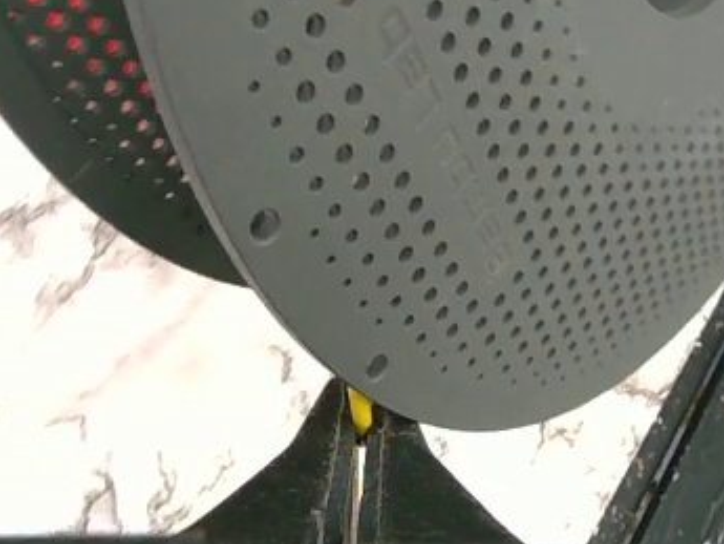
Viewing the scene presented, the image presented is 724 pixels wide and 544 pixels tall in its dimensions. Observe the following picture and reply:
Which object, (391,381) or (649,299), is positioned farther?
(649,299)

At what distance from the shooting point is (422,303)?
0.107m

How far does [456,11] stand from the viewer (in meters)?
0.093

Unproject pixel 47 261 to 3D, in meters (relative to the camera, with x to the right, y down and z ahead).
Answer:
(-0.134, -0.004, 0.357)

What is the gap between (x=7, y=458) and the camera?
1.069 ft

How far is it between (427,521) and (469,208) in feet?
0.134

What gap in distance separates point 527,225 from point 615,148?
2.1 centimetres

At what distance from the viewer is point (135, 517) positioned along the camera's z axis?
34.5cm

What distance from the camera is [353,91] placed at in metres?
0.089

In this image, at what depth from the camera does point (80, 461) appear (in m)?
0.340

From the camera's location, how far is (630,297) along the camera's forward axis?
14.2 centimetres

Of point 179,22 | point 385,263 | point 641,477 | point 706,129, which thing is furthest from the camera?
point 641,477

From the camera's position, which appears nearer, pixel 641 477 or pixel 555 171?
pixel 555 171

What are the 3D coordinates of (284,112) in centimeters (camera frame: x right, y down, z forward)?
(-0.8, -1.6, 8.3)

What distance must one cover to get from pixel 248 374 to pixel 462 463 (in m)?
0.132

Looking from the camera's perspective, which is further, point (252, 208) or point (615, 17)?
point (615, 17)

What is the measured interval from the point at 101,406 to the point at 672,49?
0.290 metres

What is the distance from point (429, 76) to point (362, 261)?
23 mm

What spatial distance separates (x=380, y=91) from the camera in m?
0.090

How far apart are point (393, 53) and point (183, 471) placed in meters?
0.305

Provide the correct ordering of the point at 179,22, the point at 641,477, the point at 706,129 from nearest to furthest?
the point at 179,22, the point at 706,129, the point at 641,477

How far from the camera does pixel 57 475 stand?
334mm

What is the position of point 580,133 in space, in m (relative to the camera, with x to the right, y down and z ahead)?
(0.031, -0.019, 0.115)
